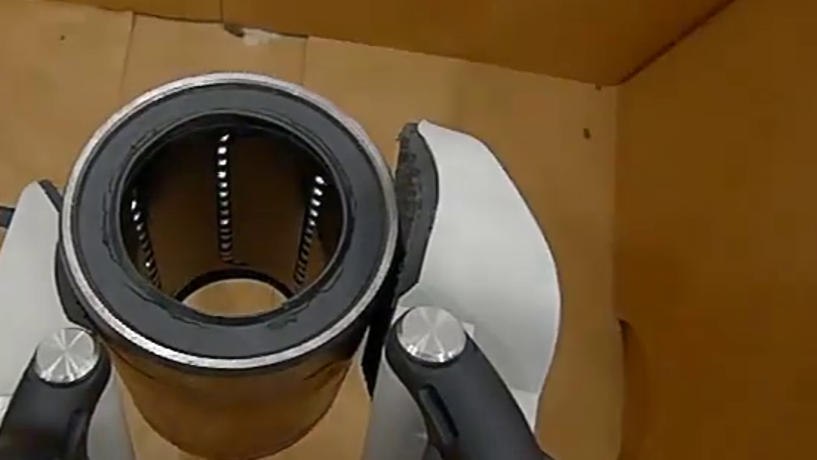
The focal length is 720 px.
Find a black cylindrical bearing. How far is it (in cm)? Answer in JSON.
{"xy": [209, 180], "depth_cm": 12.1}
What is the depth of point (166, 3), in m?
0.244
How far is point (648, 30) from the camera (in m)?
0.218
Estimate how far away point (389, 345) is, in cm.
8.7
